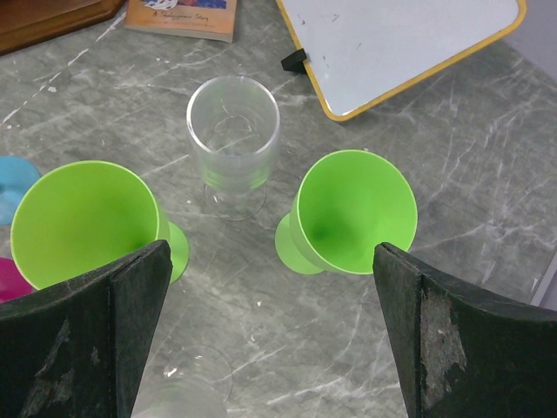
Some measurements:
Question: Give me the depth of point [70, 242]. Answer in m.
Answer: 0.236

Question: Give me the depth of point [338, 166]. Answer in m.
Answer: 0.250

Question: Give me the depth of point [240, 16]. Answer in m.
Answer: 0.434

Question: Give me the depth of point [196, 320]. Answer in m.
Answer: 0.352

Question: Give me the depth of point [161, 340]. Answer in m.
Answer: 0.343

